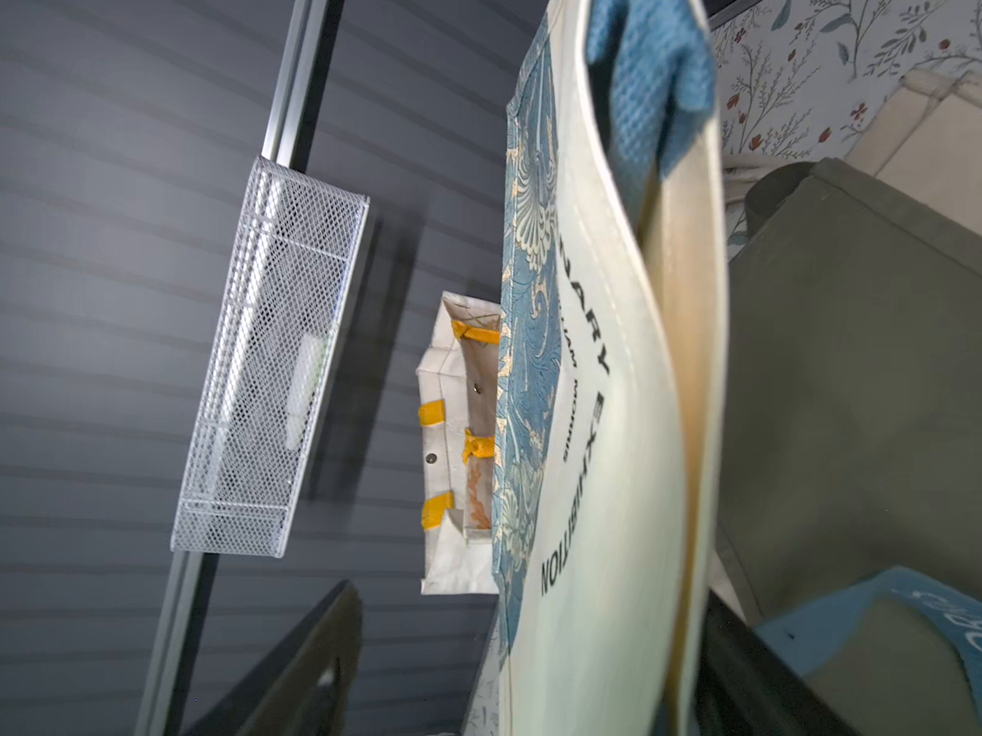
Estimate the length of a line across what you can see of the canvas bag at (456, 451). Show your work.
True size ≈ 31.2 cm
Opposite edges: (455, 593), (458, 295)
Apparent size = √((458 − 455)² + (593 − 295)²) = 298 px
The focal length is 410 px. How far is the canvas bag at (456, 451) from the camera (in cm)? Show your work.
Distance from the camera = focal length × true size / apparent size = 410 × 31.2 / 298 = 42.9 cm
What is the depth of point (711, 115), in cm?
6.5
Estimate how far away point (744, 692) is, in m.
0.065
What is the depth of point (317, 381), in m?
0.442
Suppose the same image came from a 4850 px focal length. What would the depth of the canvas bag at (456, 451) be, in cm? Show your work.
Distance from the camera = focal length × true size / apparent size = 4850 × 31.2 / 298 = 507.8 cm
